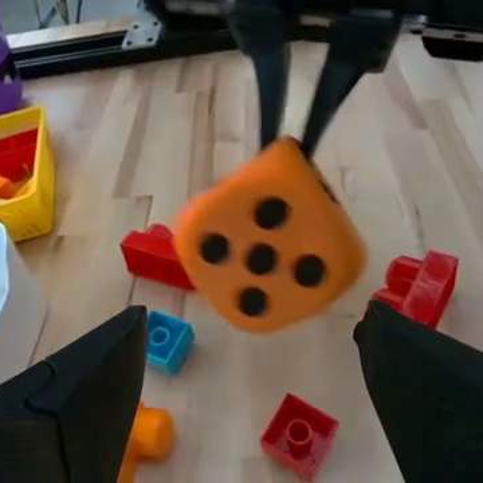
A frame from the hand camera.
Query: In a re-render with exponential distance fog, which would show weaker contrast, the orange die @ x=269, y=242 or the blue block @ x=171, y=330?
(A) the blue block
(B) the orange die
Result: (A)
Query: Starting your eye at the orange die @ x=269, y=242 in the image and moving it to the orange block @ x=152, y=434, does your gaze move left or right?
(A) left
(B) right
Result: (A)
Query: Suppose a straight sweep across the picture passes the orange die @ x=269, y=242 and then the orange block @ x=152, y=434. Does it end on the right or left side?
(A) right
(B) left
Result: (B)
Query: If a grayscale depth render shows close things white and distant things black, which would be blacker, the blue block @ x=171, y=330 or the orange die @ x=269, y=242?
(A) the blue block
(B) the orange die
Result: (A)
Query: Cutting away the image from the top down, is the orange die @ x=269, y=242 gone before the orange block @ x=152, y=434?
(A) no
(B) yes
Result: (B)
